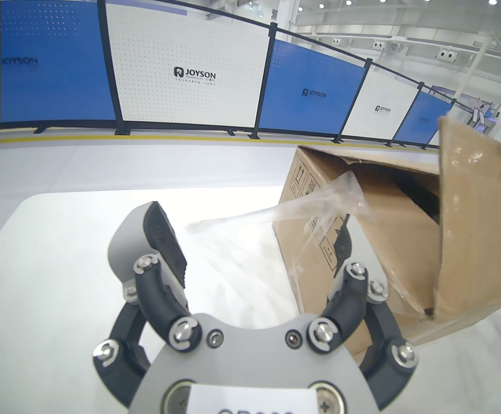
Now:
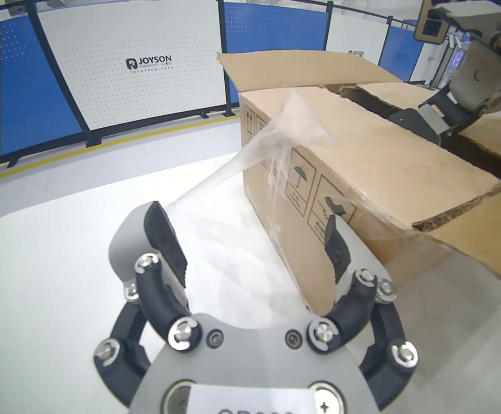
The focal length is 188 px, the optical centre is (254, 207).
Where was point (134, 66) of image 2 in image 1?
[180, 75]
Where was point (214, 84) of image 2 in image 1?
[248, 107]
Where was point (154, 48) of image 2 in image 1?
[203, 64]
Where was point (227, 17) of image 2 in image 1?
[274, 52]
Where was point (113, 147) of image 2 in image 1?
[140, 141]
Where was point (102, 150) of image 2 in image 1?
[129, 141]
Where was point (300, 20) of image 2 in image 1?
[338, 69]
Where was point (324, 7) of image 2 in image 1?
[363, 62]
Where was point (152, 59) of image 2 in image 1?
[199, 72]
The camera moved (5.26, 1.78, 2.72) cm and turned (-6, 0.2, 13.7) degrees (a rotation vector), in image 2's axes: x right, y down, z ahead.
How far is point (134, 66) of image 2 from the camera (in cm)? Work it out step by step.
In image 1: (180, 75)
Lens distortion: too large to triangulate
Depth ≈ 162.0 cm
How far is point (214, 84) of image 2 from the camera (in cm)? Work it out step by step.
In image 1: (248, 107)
Lens distortion: small
With the camera's turn undone = (248, 107) rotated by (6, -0.2, -13.7) degrees = (219, 85)
Disparity in x = 219 − 214 = 5 px, too small to triangulate
Depth ≈ 208.1 cm
